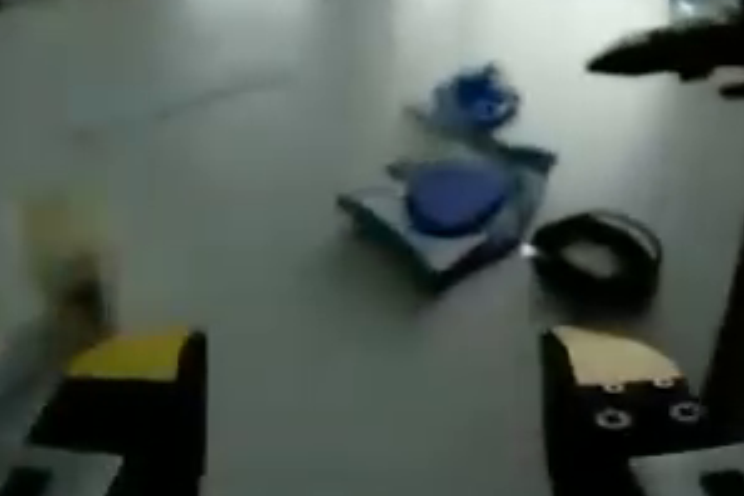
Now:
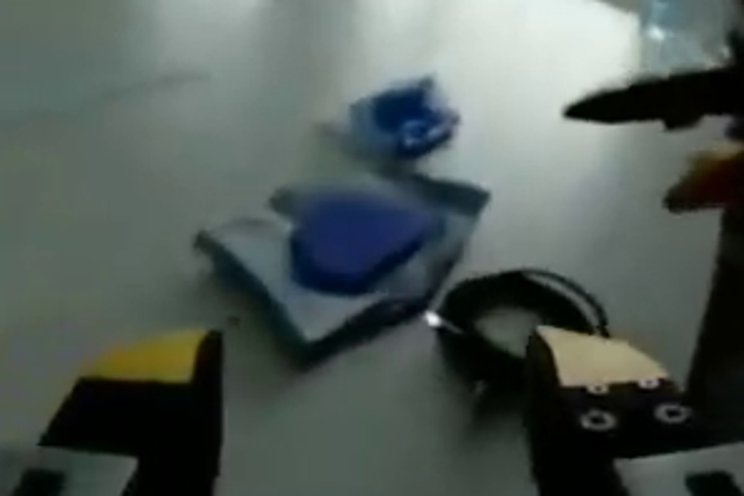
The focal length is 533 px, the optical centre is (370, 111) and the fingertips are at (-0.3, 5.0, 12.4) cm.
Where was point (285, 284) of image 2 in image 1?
[409, 231]
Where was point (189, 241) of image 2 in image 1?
[331, 203]
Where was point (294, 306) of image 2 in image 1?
[420, 246]
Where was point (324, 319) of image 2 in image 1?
[444, 255]
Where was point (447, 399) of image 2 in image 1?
[545, 315]
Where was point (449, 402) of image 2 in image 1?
[548, 312]
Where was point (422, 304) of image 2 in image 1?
[516, 241]
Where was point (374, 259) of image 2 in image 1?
[473, 210]
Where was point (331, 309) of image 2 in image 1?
[448, 248]
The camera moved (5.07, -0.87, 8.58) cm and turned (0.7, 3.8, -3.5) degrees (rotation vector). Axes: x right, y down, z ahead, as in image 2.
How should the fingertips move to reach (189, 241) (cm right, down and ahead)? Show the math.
Same point in image 1: (331, 203)
Lens distortion: too large to triangulate
Estimated depth ≈ 34.7 cm
Right of the camera ≈ -12.6 cm
Down from the camera ≈ 9.0 cm
Offset = (right, down, depth) − fingertips = (-12.6, 9.0, 34.7) − (-0.3, 5.0, 12.4) = (-12.3, 4.0, 22.3) cm
Between the fingers? no
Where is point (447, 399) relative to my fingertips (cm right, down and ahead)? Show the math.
Same point in image 1: (545, 315)
Lens distortion: too large to triangulate
Estimated depth ≈ 26.5 cm
Right of the camera ≈ 4.3 cm
Down from the camera ≈ 16.1 cm
Offset = (right, down, depth) − fingertips = (4.3, 16.1, 26.5) − (-0.3, 5.0, 12.4) = (4.6, 11.1, 14.1) cm
Between the fingers? no
